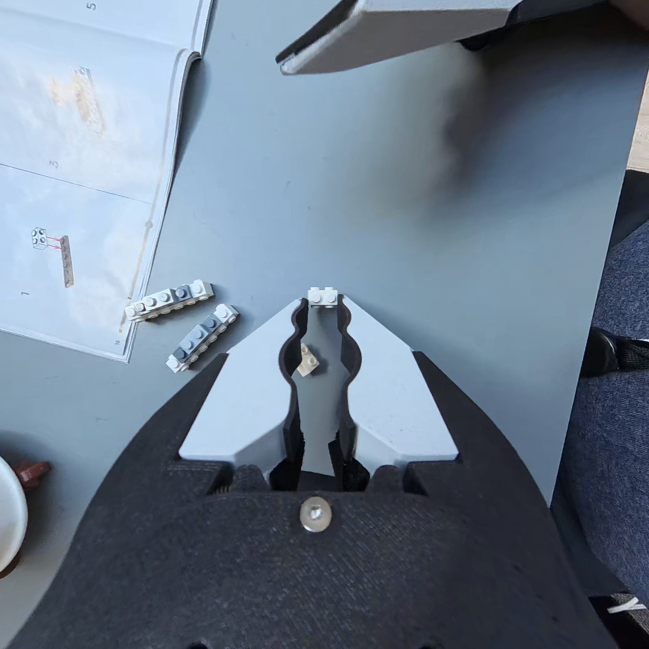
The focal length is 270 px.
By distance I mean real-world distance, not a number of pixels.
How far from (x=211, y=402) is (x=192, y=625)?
0.150 feet

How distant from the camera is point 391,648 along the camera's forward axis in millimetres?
37

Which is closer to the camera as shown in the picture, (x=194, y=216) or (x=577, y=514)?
(x=194, y=216)

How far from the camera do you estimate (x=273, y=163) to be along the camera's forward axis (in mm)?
166

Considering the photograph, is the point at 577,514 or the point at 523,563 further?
the point at 577,514

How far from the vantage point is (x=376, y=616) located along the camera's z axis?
3.9cm

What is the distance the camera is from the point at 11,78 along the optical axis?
15.9 centimetres

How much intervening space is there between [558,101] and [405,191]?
102mm

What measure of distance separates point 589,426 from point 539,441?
1.79 inches

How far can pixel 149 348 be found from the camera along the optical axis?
0.17 metres

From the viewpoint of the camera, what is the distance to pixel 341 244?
165 mm

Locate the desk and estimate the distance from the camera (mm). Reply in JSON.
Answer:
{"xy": [421, 228], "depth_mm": 163}

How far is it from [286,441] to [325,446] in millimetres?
103

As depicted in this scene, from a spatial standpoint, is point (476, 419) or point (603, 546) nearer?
point (476, 419)

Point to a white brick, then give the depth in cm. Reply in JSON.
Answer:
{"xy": [323, 297], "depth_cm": 14.9}

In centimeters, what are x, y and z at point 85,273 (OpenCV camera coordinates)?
(-14.9, -3.2, 17.0)

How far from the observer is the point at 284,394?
7.9cm

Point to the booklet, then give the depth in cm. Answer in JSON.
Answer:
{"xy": [87, 175], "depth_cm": 16.8}

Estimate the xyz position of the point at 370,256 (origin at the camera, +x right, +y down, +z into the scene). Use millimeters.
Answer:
(28, -41, 164)

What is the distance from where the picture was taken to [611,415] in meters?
0.17
